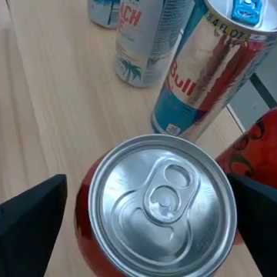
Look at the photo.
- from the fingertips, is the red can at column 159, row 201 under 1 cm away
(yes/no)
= No
